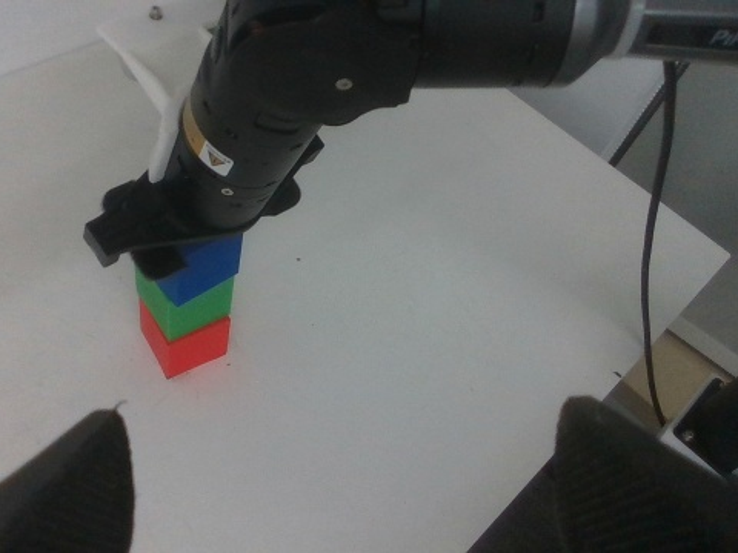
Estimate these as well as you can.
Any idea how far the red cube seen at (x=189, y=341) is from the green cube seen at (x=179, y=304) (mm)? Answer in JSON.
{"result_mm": 55}

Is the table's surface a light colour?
Yes, the table's surface is white or pale grey.

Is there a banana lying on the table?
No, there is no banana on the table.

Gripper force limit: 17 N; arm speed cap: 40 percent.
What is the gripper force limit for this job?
The gripper force limit is 17 N.

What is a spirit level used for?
A spirit level is used to check whether a surface is perfectly horizontal or vertical.

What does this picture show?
A black robot arm with a gripper is at a stack of red, green and blue blocks on a white table, with dark gripper fingers blurred at the bottom edges.

